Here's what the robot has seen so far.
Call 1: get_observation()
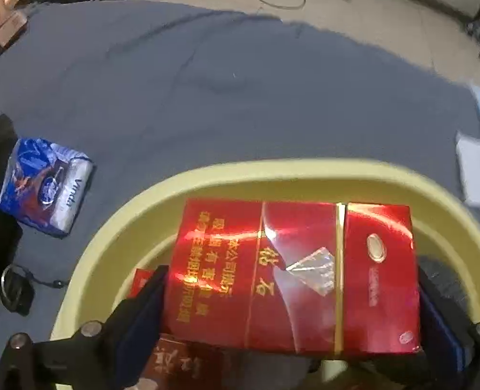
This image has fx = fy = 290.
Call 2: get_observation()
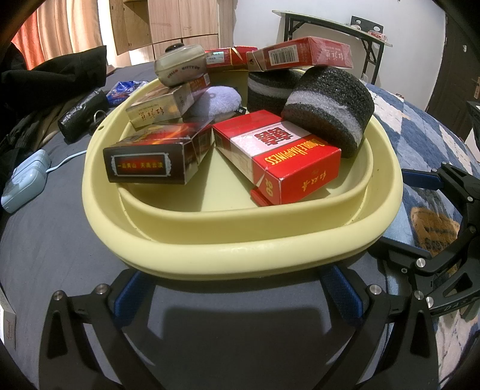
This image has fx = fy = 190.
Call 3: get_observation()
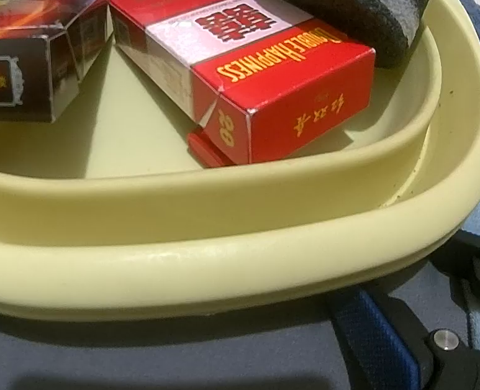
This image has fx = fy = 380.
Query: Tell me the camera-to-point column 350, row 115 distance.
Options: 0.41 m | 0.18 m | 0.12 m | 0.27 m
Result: 0.12 m
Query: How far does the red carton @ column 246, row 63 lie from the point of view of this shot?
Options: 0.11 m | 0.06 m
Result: 0.11 m
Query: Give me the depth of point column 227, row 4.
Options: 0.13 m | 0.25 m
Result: 0.13 m
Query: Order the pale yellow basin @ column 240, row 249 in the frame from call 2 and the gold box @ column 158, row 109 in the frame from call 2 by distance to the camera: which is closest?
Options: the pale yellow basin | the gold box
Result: the pale yellow basin
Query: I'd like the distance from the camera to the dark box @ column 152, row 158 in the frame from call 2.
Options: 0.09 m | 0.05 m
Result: 0.09 m
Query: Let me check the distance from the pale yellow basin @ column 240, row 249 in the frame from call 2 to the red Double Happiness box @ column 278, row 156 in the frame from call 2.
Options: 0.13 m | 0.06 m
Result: 0.06 m
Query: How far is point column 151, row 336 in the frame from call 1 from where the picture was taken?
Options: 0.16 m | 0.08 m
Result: 0.08 m
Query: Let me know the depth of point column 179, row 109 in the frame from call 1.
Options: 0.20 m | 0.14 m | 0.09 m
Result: 0.20 m
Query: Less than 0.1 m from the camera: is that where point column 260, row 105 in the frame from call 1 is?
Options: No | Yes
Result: No
